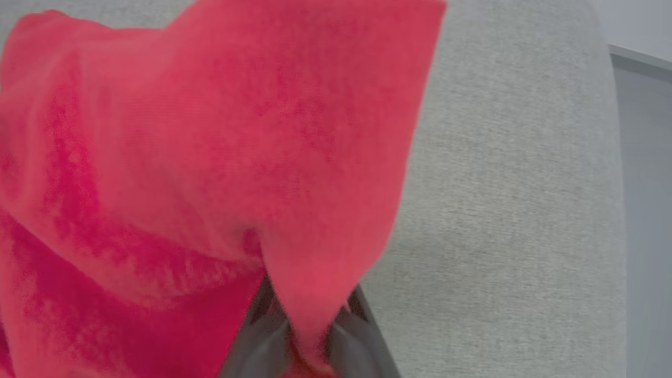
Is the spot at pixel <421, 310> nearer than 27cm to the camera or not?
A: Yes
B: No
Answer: A
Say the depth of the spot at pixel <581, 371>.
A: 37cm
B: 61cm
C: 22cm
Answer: C
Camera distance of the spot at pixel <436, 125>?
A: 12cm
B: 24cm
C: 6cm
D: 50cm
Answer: B
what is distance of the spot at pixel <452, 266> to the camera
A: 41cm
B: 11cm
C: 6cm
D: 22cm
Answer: D
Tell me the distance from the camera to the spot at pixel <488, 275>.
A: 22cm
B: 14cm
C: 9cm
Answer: A
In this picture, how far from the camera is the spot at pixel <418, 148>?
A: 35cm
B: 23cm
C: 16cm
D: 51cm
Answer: B
